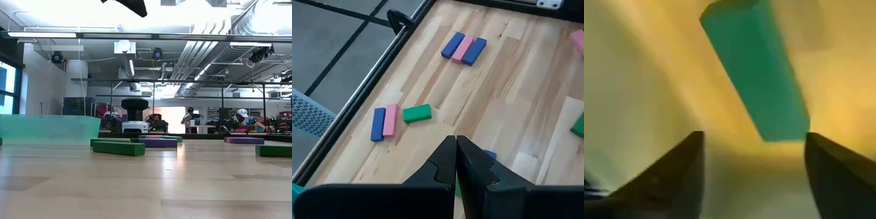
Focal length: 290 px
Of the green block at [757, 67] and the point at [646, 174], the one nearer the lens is the point at [646, 174].
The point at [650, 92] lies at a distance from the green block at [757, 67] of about 6.1cm.
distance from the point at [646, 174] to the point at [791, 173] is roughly 12.0cm
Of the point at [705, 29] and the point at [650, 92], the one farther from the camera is the point at [650, 92].
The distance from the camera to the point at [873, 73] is 12.5cm.
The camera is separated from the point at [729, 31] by 11.4cm.
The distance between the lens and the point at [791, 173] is 17.5cm.
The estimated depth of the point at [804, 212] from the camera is 15.9cm.
